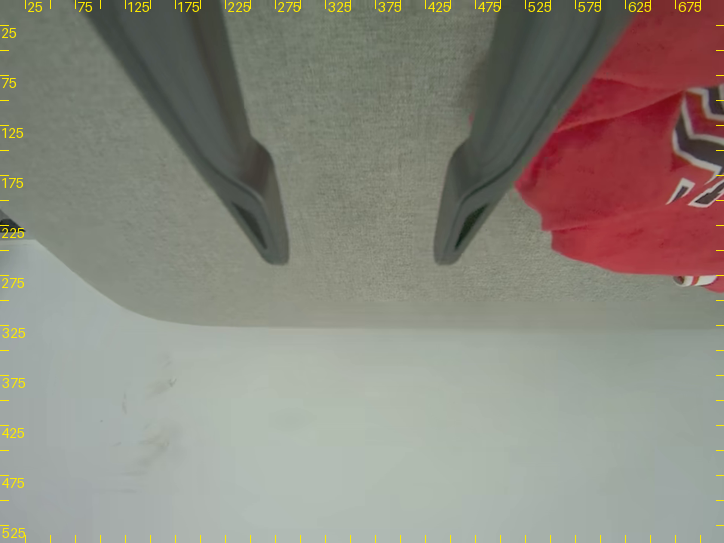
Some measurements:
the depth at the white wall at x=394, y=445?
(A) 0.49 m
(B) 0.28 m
A

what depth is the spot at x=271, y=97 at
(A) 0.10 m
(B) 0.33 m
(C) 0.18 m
C

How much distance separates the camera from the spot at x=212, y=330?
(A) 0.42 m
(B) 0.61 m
B

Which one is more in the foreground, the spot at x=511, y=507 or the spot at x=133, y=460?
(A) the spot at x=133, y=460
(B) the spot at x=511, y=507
B

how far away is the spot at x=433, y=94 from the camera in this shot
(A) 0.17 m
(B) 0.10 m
A

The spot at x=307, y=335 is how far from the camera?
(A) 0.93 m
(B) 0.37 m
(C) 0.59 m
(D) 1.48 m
C

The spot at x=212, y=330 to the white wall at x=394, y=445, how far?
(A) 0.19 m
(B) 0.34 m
B

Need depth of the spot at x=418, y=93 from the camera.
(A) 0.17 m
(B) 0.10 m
A

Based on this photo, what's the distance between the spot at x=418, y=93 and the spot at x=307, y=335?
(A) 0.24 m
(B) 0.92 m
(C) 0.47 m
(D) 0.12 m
C

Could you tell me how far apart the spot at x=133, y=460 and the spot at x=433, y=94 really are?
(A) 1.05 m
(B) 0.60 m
B

